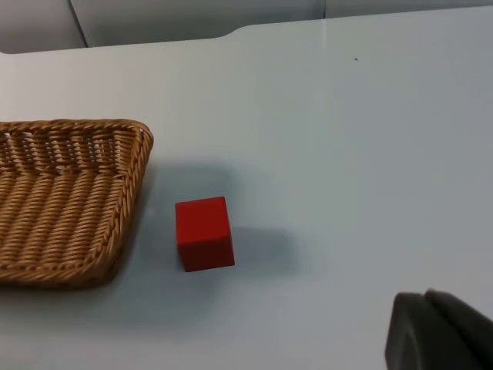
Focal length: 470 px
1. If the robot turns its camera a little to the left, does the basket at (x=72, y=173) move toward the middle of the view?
Yes.
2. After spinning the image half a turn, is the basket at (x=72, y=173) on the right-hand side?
Yes.
